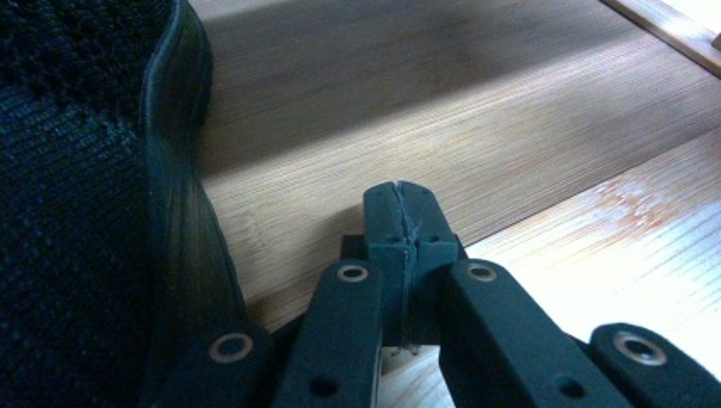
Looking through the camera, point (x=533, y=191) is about 13 centimeters away.
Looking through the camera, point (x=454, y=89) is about 15 centimeters away.
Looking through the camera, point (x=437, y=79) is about 16 centimeters away.
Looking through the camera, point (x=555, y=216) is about 12 centimeters away.
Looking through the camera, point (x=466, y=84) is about 15 centimeters away.
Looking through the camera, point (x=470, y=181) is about 13 centimeters away.
